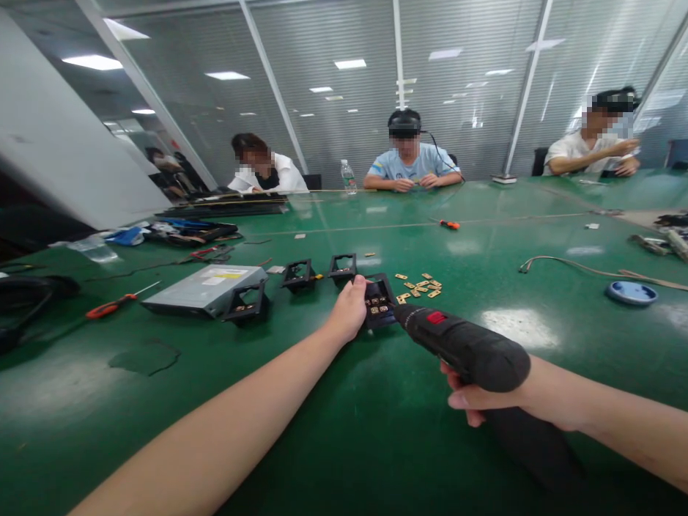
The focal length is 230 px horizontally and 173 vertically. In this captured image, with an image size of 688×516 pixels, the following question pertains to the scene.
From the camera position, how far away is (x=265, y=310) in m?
0.494

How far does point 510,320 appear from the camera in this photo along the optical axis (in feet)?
1.058

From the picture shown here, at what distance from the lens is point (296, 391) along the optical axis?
0.887 ft

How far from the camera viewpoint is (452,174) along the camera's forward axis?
4.540 ft

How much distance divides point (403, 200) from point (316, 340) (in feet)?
4.280

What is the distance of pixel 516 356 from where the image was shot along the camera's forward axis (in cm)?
12.6

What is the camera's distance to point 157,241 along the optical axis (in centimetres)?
105.6

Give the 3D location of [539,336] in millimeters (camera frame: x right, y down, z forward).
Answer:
(291, 156, 283)

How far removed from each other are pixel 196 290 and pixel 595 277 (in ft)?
2.753

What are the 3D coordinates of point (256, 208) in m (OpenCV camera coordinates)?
(-0.406, -0.312, 1.241)

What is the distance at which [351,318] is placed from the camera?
336 mm

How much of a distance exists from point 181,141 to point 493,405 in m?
3.767

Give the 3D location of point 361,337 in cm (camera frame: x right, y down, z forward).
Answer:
(2.9, 17.4, 37.1)

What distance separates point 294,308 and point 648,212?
3.795 feet

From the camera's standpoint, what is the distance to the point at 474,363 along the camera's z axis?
0.440ft

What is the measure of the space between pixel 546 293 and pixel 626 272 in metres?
0.198

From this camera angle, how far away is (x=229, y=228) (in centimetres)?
101.6

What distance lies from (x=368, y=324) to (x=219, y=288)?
353 millimetres
